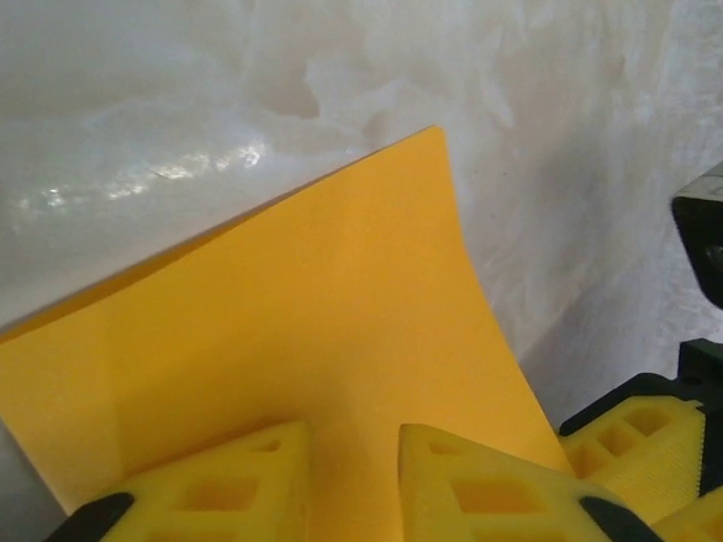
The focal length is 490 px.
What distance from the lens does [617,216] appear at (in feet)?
0.665

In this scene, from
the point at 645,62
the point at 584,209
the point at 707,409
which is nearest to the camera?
the point at 707,409

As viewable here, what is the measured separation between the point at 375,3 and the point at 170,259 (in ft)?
0.208

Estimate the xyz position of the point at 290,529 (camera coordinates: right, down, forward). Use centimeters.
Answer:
(-1.1, 3.9, 7.2)

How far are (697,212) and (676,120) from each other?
13.6 cm

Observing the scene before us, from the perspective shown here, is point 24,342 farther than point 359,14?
No

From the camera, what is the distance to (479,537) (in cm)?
5.8

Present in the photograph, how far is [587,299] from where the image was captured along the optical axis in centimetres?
19.2

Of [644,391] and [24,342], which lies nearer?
[24,342]

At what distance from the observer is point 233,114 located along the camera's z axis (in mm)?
77

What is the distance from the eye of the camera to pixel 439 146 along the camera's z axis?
11.4cm

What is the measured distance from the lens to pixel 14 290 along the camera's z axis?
0.196 ft

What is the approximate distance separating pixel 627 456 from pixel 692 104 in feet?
0.698

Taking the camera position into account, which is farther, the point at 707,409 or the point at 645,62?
the point at 645,62

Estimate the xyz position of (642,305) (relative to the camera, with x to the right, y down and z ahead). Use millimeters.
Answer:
(142, 17, 246)

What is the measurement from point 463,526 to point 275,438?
0.118 ft

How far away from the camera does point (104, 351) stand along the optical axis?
0.068 m

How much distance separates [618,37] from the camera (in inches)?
7.02

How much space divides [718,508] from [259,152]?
0.429 ft

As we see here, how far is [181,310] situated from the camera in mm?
75

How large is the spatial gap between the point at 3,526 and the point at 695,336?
399 mm

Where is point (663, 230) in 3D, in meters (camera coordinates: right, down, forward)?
(0.156, -0.021, 0.252)

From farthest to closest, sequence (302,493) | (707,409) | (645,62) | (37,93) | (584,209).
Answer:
(645,62) > (584,209) > (707,409) > (302,493) > (37,93)
